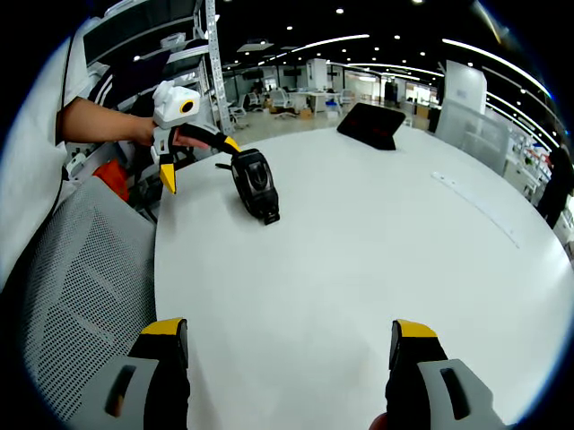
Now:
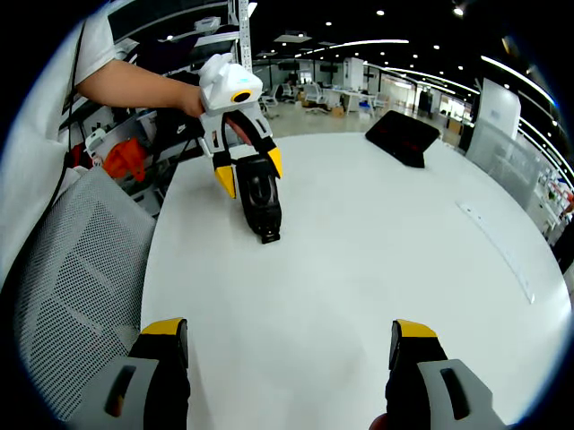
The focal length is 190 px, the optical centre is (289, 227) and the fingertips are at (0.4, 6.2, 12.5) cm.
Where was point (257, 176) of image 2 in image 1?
[255, 164]
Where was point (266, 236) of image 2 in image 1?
[268, 217]
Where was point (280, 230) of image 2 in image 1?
[279, 211]
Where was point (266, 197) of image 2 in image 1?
[264, 182]
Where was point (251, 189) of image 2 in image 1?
[250, 176]
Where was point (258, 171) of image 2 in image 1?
[253, 161]
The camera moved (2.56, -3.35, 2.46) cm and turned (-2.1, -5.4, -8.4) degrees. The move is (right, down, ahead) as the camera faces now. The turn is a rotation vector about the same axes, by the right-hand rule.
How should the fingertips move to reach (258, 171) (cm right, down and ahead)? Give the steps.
Same point in image 1: (253, 161)
Lens distortion: small
Without the rotation = (253, 161) rotated by (2.1, 5.4, 8.4) degrees = (281, 151)
Parallax in x = 281 - 258 = 23 px
Pixels from centre = 281 - 289 = -8 px
Depth = (focal length * move right - pixels from centre * move ahead) / parallax = (190 * 2.56 - (-8) * 2.46) / 23 = (486.4 - (-19.68)) / 23 = 506.08 / 23 = 22.0 cm
Right of the camera ~ -3.7 cm
Down from the camera ~ -6.8 cm
Offset = (right, down, depth) - fingertips = (-3.7, -6.8, 22.0) - (0.4, 6.2, 12.5) = (-4.1, -13.0, 9.5) cm
If I closed now, would that point be between the fingertips? no
